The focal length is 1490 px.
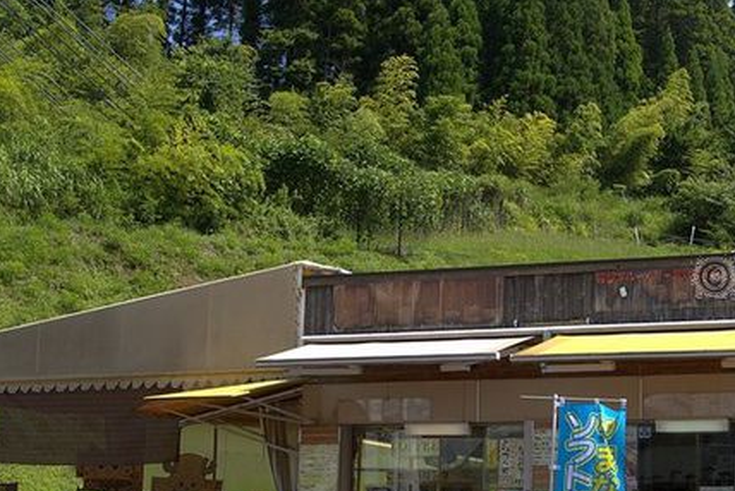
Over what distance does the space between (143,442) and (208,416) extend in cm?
179

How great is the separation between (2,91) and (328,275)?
26337 millimetres

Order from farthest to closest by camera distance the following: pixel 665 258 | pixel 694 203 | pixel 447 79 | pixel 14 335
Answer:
pixel 447 79, pixel 694 203, pixel 14 335, pixel 665 258

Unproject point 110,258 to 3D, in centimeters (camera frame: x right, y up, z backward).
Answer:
(-543, -28, -3274)

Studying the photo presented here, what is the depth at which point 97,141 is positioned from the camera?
39.5 m

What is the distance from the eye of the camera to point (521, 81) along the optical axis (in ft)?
183

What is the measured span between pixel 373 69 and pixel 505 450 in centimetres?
4577

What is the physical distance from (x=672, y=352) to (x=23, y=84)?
108 ft

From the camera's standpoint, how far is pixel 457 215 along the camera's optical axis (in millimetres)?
38554

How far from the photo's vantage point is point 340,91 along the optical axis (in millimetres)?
50335

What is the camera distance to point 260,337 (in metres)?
15.1

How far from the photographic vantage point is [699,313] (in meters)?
12.8

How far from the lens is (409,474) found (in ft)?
46.1

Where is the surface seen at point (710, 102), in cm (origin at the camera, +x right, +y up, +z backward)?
(1448, 610, -6213)

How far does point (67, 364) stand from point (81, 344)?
0.27 metres

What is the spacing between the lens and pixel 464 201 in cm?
3910

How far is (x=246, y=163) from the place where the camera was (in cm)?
3748

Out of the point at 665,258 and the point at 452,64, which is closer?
the point at 665,258

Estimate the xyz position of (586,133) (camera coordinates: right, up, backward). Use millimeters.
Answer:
(7575, 3909, -51254)

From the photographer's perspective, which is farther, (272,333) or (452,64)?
(452,64)

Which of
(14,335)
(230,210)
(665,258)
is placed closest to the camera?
(665,258)

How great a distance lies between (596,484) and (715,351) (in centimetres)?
172
